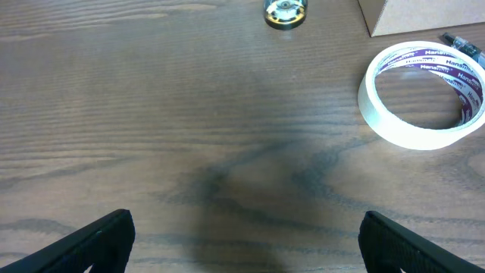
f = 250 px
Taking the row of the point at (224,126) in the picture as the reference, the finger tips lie below it.
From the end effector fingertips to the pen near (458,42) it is 10.3 in.
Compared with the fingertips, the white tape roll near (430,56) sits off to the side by 6.3 in to the right.
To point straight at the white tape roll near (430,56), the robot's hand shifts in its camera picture up.
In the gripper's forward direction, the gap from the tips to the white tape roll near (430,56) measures 5.8 in.
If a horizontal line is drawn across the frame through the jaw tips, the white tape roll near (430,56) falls above it.
